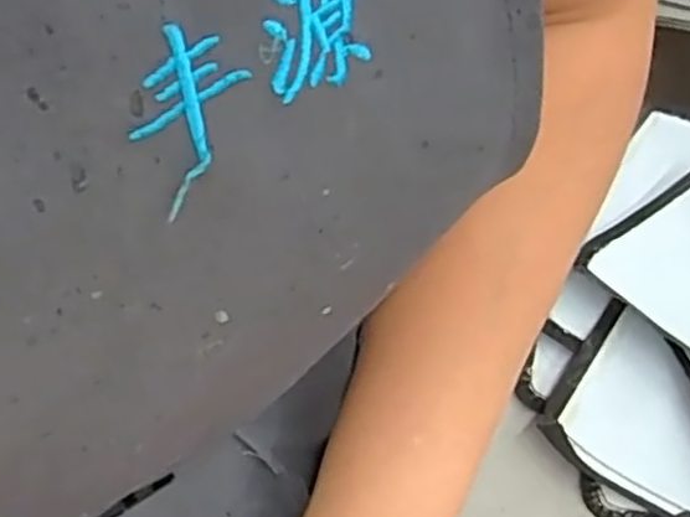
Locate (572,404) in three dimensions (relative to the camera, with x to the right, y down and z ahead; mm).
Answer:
(115, 74, 409)

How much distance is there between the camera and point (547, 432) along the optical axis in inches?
15.95

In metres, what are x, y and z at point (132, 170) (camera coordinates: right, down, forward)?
(-0.029, -0.012, 0.122)

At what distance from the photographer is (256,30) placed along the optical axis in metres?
0.123

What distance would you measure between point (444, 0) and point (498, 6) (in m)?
0.011

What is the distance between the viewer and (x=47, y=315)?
127 mm

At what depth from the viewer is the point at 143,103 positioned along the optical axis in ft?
0.389

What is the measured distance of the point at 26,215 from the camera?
0.118 metres

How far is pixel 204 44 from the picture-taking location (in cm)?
11.9

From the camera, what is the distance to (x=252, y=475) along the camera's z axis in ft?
0.981

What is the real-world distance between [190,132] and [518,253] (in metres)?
0.161

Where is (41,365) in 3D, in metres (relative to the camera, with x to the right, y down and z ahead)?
(-0.045, 0.017, 0.133)

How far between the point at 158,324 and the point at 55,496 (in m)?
0.052

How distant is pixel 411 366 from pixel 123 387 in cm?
13.5

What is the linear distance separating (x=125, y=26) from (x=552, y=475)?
0.337m

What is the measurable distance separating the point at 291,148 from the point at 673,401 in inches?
12.86

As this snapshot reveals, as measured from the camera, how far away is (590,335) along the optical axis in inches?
17.17

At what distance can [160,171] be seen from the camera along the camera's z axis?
4.90 inches
